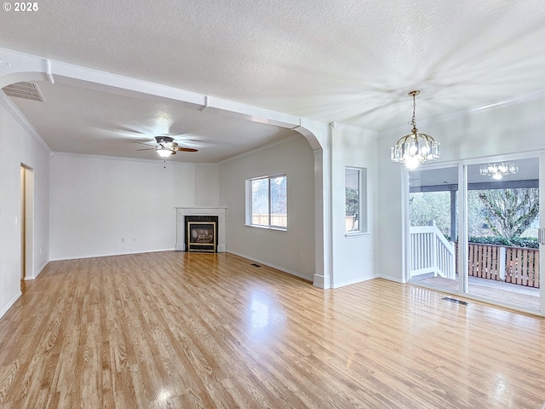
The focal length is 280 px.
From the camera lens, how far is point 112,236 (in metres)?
7.41

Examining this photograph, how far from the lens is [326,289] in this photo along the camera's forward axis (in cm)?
449

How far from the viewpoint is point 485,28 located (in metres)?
2.08

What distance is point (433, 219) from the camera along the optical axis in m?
4.58

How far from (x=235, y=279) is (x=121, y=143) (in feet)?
12.2

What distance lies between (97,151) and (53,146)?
0.83 meters

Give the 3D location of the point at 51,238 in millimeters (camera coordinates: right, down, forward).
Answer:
(-5344, 813, 6691)

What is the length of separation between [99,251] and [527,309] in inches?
339

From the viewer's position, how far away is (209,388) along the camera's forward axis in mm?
2057

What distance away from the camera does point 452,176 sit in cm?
431

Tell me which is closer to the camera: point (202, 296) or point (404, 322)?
point (404, 322)

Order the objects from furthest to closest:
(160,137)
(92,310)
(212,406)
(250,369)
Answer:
(160,137), (92,310), (250,369), (212,406)

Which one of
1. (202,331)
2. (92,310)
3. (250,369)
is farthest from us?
(92,310)

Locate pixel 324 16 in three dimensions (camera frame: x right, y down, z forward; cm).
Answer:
(36, -133, 196)

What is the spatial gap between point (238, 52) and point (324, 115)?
6.73 feet

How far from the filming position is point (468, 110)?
12.8 ft

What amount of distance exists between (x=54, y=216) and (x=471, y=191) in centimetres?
864

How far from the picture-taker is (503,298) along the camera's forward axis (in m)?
3.74

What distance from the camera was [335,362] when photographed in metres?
2.38

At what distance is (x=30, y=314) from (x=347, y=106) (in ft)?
15.8

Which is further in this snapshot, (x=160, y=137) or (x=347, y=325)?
(x=160, y=137)

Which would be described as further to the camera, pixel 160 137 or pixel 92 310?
pixel 160 137

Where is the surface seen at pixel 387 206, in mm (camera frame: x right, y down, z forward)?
(2102, 39, 5078)
